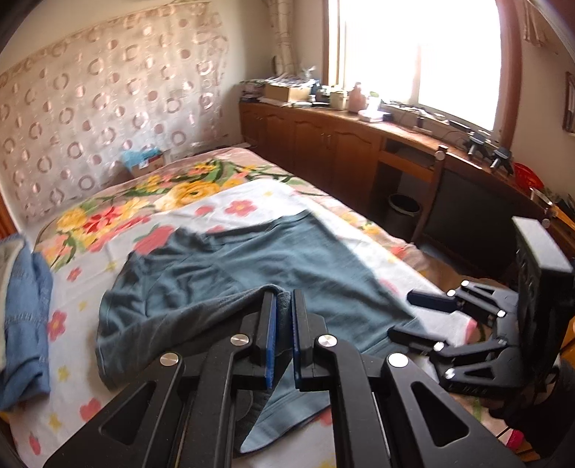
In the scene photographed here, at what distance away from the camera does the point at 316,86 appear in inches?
66.62

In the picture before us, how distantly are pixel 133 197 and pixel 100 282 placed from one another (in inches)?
36.62

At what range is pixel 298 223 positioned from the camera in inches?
14.42

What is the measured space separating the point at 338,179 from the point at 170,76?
65.90 inches

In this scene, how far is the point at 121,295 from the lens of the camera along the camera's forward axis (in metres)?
0.233

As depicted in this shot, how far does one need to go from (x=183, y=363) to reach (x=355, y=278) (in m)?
0.247

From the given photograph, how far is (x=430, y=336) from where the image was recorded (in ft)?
0.508

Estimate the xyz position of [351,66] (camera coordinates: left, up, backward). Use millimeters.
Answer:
(-560, 1467, -1554)

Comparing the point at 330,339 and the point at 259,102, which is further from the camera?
the point at 259,102

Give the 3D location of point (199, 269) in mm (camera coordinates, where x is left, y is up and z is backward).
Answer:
(115, -46, -283)

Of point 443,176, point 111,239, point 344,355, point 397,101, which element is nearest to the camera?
point 344,355

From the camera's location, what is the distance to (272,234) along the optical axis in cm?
34.0

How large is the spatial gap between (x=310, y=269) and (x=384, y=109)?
1.657 m

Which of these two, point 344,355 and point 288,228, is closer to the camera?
point 344,355

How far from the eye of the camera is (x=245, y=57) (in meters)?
1.760

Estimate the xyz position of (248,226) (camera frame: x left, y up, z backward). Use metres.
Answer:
(0.061, 0.011, -0.353)

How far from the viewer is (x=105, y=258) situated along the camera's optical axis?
29.7cm

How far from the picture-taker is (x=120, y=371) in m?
0.164

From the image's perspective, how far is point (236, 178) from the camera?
1148mm

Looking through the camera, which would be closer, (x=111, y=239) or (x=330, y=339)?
(x=330, y=339)

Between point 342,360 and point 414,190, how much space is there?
172.3 centimetres

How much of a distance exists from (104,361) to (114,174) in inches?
78.82

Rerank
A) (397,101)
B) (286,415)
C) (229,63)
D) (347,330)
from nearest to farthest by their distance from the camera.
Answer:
(286,415) → (347,330) → (397,101) → (229,63)
